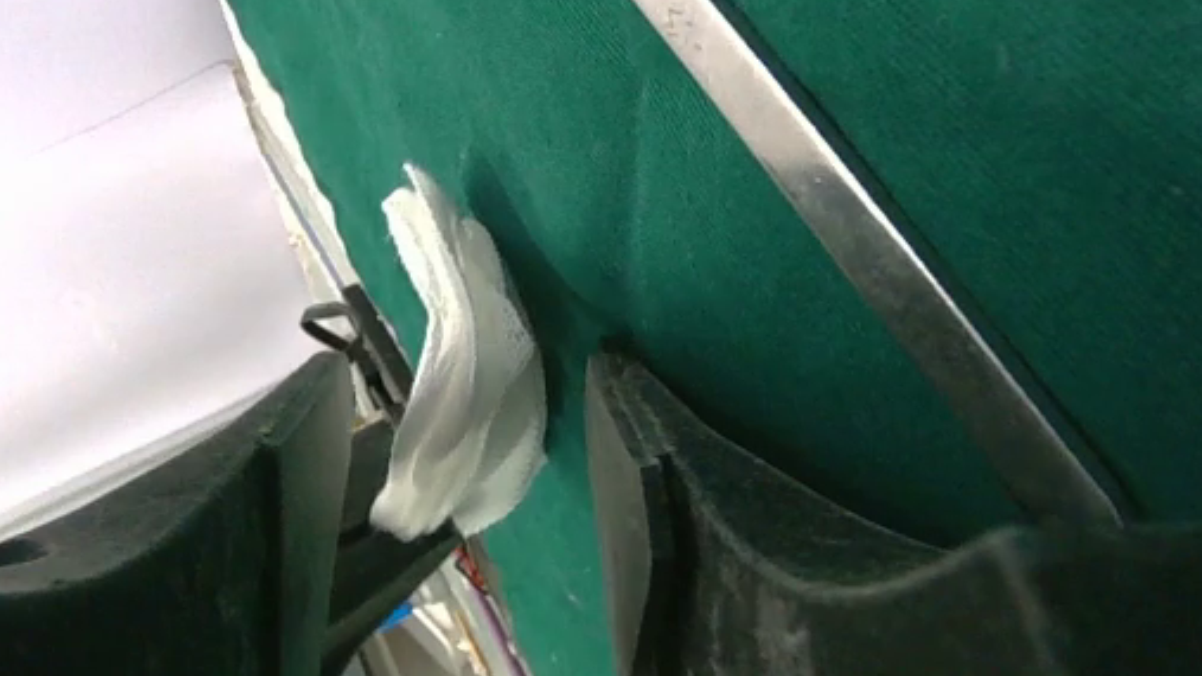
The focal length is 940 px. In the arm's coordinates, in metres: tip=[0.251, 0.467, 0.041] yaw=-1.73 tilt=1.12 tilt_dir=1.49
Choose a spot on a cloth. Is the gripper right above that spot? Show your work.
Cloth: pixel (468, 451)
Where the gripper would land: (500, 354)
Gap right in the image ≈ 0.007 m (measured parallel to the ground, though from here the point appears left of the landing spot)
Gap up in the image ≈ -0.015 m
Image right, in the arm's axes = (cos(yaw), sin(yaw)) = (cos(-1.73), sin(-1.73)) = (-0.159, -0.987)
Image up, in the arm's axes = (-sin(yaw), cos(yaw)) = (0.987, -0.159)
Move = gap right × image right + gap up × image up = 0.007 × (-0.159, -0.987) + (-0.015) × (0.987, -0.159) = (-0.016, -0.005) m
New position = tip + move = (0.251, 0.467) + (-0.016, -0.005) = (0.235, 0.462) m
Length of the move = √((-0.016)² + (-0.005)²) = 0.017 m
Lined up (within 0.02 m)? 0.017 < 0.02, so yes
